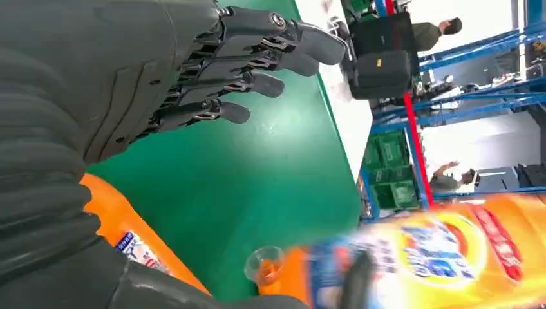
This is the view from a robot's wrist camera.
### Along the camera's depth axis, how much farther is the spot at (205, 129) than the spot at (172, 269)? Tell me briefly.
It's 12.1 cm farther away.

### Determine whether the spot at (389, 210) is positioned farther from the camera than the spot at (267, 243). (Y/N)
Y

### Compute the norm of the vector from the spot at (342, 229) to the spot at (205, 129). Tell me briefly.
Looks like 51.3 cm.

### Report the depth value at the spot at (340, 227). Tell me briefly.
About 72.1 cm.

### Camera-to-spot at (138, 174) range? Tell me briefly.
About 26.4 cm.

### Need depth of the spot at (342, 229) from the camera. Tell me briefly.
Approximately 73.0 cm.

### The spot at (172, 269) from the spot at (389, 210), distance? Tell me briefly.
It's about 280.8 cm.

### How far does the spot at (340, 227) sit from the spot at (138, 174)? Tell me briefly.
It's about 57.1 cm.

